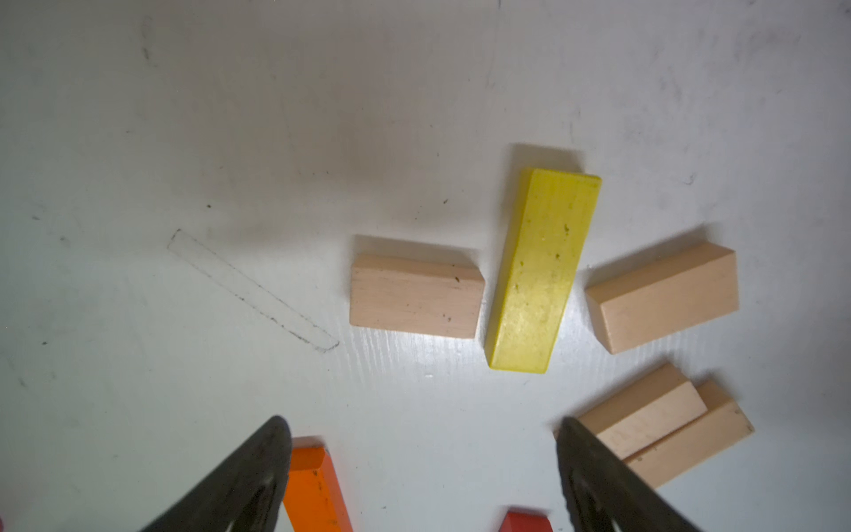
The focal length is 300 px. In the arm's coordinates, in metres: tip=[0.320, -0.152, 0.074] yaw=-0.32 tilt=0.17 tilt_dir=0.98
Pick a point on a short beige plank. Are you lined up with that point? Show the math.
Short beige plank: pixel (417, 298)
Where the gripper would land: (417, 331)
Error right in the picture ≈ 0.000 m
Error up in the picture ≈ 0.023 m
Picture right, in the arm's axes = (cos(yaw), sin(yaw)) = (cos(-0.32), sin(-0.32)) = (0.949, -0.315)
Picture up, in the arm's axes = (-sin(yaw), cos(yaw)) = (0.315, 0.949)
Move = error right · picture right + error up · picture up = 0.000 · (0.949, -0.315) + 0.023 · (0.315, 0.949) = (0.007, 0.022) m
Target = tip + move = (0.320, -0.152) + (0.007, 0.022) = (0.327, -0.130) m
Distance to move = √(0.007² + 0.022²) = 0.023 m
Lined up (within 0.02 m)? 0.023 ≥ 0.02, so no
